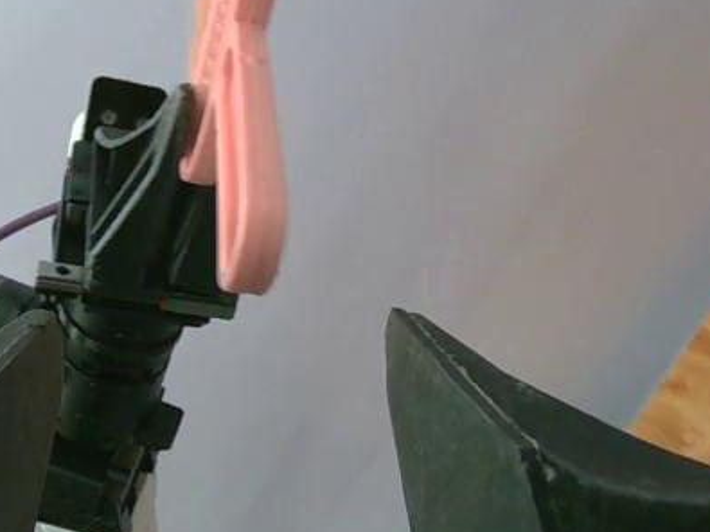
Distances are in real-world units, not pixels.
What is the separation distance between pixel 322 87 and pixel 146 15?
182 millimetres

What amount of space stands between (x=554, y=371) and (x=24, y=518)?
2.608ft

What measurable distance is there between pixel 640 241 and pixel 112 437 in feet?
2.104

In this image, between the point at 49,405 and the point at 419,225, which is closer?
the point at 49,405

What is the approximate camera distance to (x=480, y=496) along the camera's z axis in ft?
0.305

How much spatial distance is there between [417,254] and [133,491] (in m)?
0.436

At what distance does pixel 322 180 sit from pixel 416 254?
4.82 inches

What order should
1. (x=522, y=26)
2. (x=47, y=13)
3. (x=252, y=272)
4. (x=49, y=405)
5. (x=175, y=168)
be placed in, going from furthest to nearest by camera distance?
1. (x=522, y=26)
2. (x=47, y=13)
3. (x=175, y=168)
4. (x=252, y=272)
5. (x=49, y=405)

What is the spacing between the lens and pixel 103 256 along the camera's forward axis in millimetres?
274

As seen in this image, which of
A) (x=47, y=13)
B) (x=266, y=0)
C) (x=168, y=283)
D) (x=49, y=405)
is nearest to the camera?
(x=49, y=405)

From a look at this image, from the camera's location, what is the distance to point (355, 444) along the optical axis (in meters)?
0.821

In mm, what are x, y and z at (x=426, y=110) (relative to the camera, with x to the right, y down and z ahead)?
(68, -154, 778)

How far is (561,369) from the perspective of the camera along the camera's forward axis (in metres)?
0.859

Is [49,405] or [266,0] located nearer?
[49,405]

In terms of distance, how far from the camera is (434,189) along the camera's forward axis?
2.603ft

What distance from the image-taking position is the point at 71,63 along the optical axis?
0.670 metres

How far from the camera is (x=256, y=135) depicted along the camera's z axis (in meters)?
0.152

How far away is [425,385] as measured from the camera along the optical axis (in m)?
0.119

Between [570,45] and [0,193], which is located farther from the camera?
[570,45]

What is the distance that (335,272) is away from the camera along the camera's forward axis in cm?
78.4

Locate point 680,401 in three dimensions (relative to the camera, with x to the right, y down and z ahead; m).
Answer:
(0.301, 0.127, 0.791)

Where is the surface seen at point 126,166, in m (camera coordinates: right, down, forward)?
(-0.094, -0.041, 0.307)

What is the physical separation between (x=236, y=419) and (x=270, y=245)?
67.1 cm
